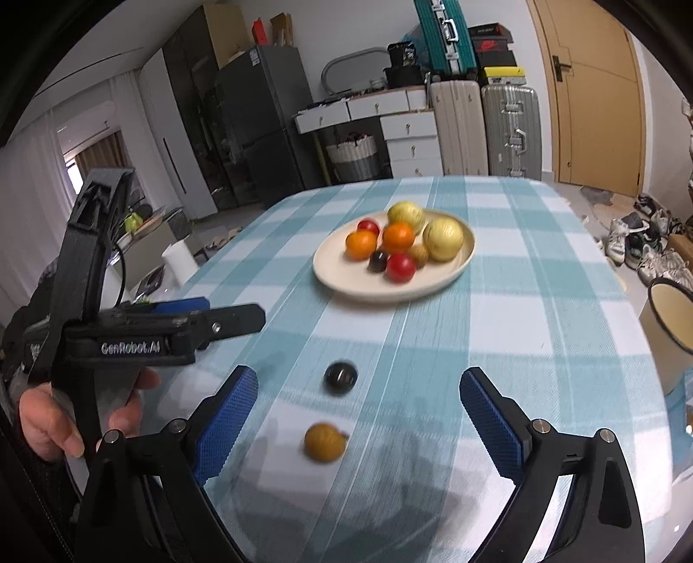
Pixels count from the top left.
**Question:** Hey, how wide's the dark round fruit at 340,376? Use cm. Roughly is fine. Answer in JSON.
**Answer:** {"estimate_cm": 3}

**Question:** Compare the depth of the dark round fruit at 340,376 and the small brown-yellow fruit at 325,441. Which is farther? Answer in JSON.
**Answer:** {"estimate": "dark round fruit"}

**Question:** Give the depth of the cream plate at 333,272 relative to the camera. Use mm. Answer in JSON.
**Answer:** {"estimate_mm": 346}

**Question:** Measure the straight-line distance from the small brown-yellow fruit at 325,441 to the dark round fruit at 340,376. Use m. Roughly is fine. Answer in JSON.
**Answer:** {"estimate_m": 0.06}

